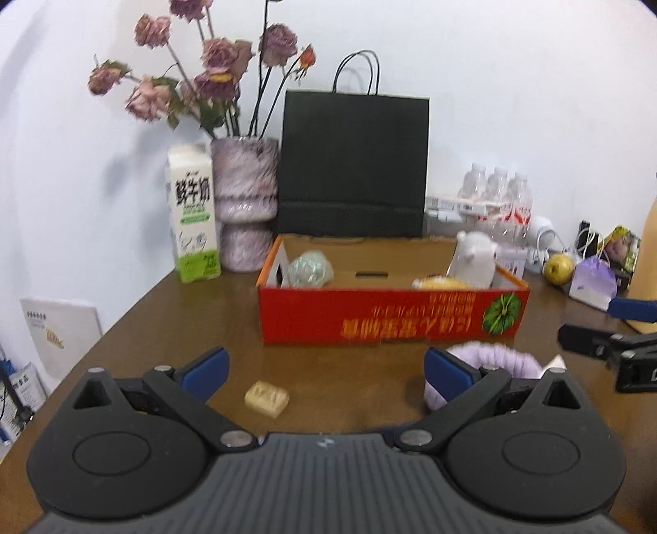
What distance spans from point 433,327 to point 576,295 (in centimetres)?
38.6

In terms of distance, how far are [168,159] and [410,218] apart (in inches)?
16.39

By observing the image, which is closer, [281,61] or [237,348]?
[237,348]

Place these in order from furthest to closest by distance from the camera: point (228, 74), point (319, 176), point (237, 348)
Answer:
point (319, 176) > point (228, 74) > point (237, 348)

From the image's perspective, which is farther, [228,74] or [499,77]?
[499,77]

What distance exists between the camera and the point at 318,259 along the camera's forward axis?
0.457 m

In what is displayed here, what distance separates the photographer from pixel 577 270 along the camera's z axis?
0.440 meters

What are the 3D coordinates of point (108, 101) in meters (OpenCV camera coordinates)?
(-0.522, -0.411, 0.503)

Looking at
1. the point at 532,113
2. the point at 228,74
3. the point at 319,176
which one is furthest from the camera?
the point at 532,113

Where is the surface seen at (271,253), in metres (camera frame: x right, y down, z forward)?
(-0.074, -0.027, 0.404)

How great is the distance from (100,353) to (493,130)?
2.680ft

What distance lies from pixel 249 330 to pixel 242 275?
0.185 metres

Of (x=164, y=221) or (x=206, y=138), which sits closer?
(x=206, y=138)

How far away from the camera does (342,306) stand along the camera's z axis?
0.309 metres

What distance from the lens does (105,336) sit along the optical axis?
0.310m

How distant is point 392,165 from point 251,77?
345mm

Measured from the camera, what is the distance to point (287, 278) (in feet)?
1.546

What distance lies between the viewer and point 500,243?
0.577 m

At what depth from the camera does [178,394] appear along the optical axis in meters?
0.075

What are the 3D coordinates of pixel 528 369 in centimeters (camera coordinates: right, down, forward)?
(15.6, 7.4, 19.2)

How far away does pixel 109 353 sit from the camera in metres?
0.279

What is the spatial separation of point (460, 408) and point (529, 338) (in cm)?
36.3

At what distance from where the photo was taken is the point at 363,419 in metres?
0.229
